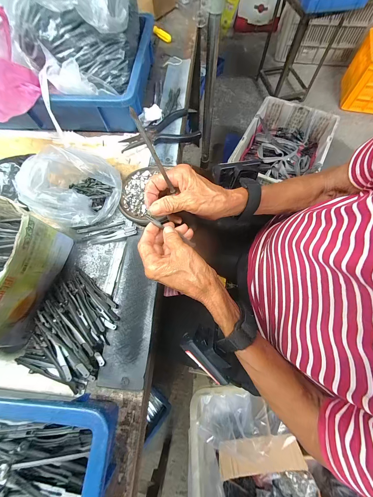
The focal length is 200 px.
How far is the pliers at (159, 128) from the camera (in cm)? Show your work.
Opposite edges: (120, 142), (200, 131)
True span across the view ≈ 16.2 cm
Span in the image = √((200 - 120)² + (142 - 131)²) = 81 px
Distance = focal length · true span / span in the image = 200 · 16.2 / 81 = 40.0 cm
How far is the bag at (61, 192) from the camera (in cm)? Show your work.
Opposite edges: (14, 186), (122, 186)
True span across the view ≈ 16.6 cm
Span in the image = 122 - 14 = 108 px
Distance = focal length · true span / span in the image = 200 · 16.6 / 108 = 30.7 cm
